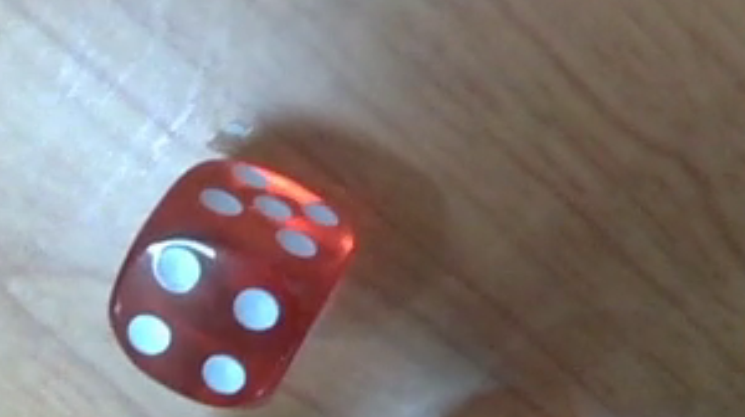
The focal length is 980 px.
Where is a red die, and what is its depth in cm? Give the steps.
Location: (239, 256)
Edges: (163, 384), (285, 179)
Span in the image = √((285 − 163)² + (384 − 179)²) = 239 px
Physical span ≈ 2.0 cm
Depth = focal length × physical span ÷ span in the image = 980 × 2.0 ÷ 239 = 8.2 cm
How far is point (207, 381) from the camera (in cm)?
8.0
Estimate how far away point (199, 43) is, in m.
0.09
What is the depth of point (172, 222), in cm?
7.7
